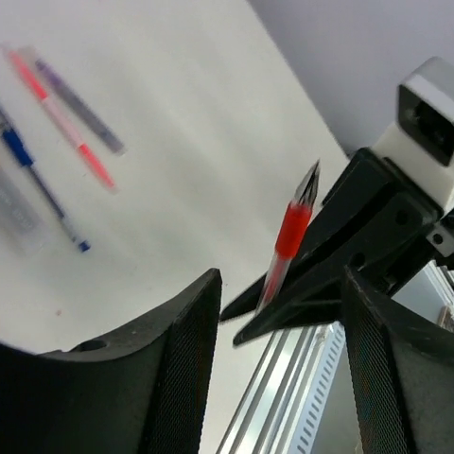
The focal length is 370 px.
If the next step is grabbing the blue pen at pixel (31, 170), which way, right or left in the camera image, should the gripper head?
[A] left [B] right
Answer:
[A]
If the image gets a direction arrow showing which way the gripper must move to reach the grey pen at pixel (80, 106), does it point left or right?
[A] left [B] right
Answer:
[A]
